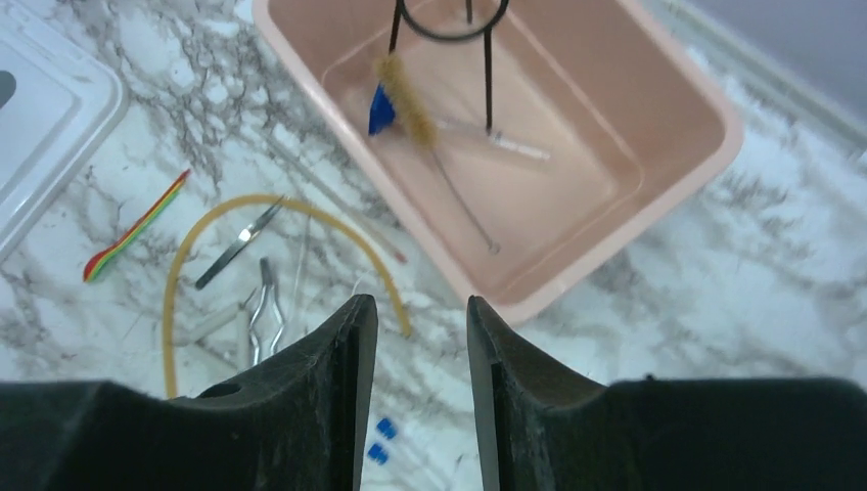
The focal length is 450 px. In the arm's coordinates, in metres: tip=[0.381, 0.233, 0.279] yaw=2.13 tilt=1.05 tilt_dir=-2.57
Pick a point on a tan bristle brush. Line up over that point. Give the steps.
Tan bristle brush: pixel (410, 112)
Where the gripper would land: (440, 319)
Error right in the image ≈ -0.022 m
Error up in the image ≈ 0.176 m
Image right, in the arm's axes = (cos(yaw), sin(yaw)) = (cos(2.13), sin(2.13)) = (-0.531, 0.848)
Image up, in the arm's axes = (-sin(yaw), cos(yaw)) = (-0.848, -0.531)
Move = error right × image right + error up × image up = -0.022 × (-0.531, 0.848) + 0.176 × (-0.848, -0.531) = (-0.138, -0.112) m
Target = tip + move = (0.381, 0.233) + (-0.138, -0.112) = (0.243, 0.121) m
Length of the move = √((-0.138)² + (-0.112)²) = 0.178 m
Already lined up (within 0.02 m)? 0.178 ≥ 0.02, so no
